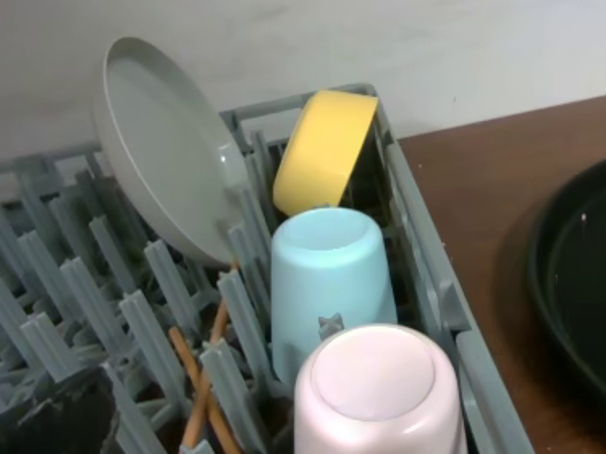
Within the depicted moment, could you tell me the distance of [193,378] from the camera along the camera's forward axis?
0.323 meters

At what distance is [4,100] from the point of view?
0.604 m

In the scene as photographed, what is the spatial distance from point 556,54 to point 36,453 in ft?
2.013

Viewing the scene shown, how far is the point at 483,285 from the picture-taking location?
0.359m

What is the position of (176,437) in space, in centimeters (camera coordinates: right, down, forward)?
(-6.9, 11.8, 31.0)

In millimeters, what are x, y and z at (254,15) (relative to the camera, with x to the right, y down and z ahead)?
(-49, -219, 544)

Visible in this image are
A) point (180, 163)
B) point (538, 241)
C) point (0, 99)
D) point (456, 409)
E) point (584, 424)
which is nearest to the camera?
point (456, 409)

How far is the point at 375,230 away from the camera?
10.42 inches

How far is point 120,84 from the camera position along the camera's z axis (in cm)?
37.1

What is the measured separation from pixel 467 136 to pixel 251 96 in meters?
0.246

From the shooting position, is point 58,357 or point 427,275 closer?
point 427,275

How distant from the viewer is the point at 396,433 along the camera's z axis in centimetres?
16.5

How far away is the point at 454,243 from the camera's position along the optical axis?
1.346 feet

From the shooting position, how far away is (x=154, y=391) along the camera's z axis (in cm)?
34.7

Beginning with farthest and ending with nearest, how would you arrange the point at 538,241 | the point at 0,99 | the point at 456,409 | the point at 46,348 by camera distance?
1. the point at 0,99
2. the point at 538,241
3. the point at 46,348
4. the point at 456,409

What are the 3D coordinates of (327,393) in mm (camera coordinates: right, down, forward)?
(9, 56, 180)

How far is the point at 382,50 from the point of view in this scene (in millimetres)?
558

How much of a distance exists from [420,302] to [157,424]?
16.5 cm

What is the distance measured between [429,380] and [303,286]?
0.305 feet

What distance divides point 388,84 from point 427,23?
0.254 feet

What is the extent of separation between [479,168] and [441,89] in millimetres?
126

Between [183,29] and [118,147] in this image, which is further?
[183,29]

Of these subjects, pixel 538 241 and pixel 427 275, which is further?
pixel 538 241
